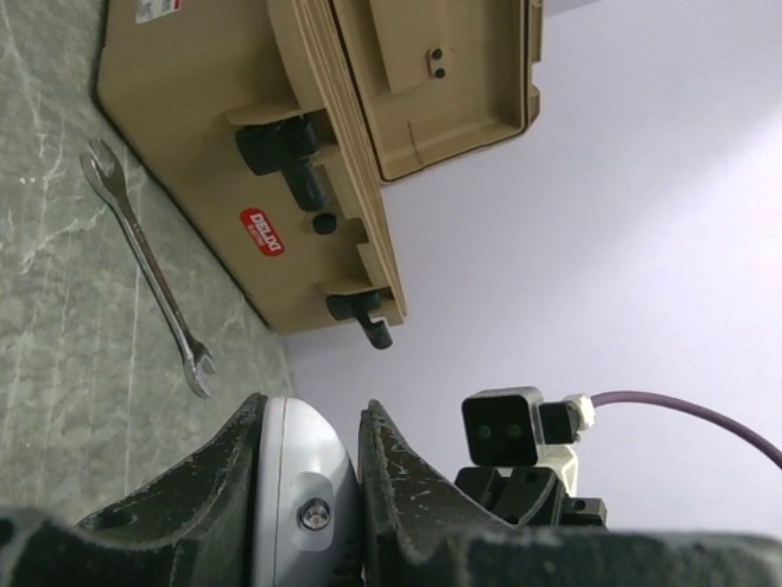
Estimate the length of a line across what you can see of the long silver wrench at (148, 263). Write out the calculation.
Physical size ~ 21.4 cm
Edges: (89, 144), (207, 379)
Apparent size = sqrt((207 - 89)**2 + (379 - 144)**2) = 263 px
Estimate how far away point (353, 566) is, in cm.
10.6
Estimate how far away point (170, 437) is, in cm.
45.6
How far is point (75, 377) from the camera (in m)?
0.358
